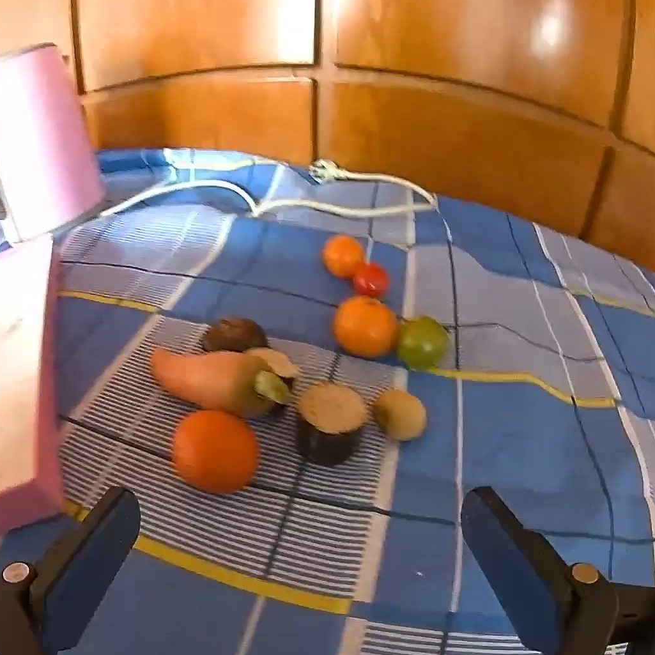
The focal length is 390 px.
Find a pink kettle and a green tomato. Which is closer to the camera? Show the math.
Pink kettle: at (40, 169), depth ≈ 31.2 cm
Green tomato: at (423, 339), depth ≈ 23.1 cm
Compare the depths: 23.1 < 31.2
Closer: green tomato
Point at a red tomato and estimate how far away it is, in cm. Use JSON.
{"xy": [370, 282], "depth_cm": 28.4}
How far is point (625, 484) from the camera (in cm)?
18.3
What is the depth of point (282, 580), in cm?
14.4
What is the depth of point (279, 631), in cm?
12.9
